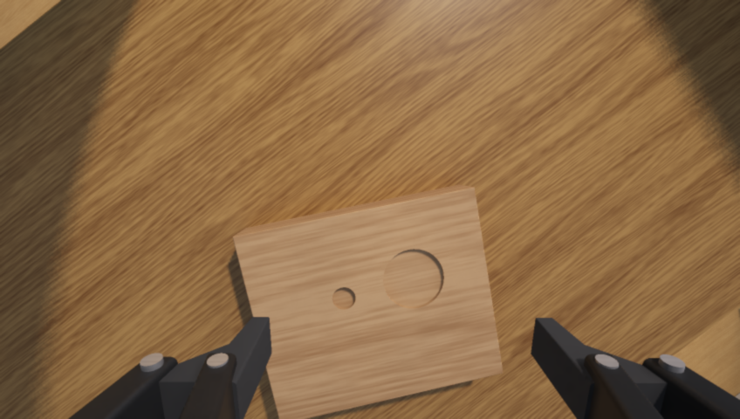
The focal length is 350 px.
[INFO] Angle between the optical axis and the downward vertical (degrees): 8
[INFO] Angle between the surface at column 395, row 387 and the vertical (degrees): 90
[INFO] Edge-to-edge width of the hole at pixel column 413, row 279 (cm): 4
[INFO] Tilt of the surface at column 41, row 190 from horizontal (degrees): 0
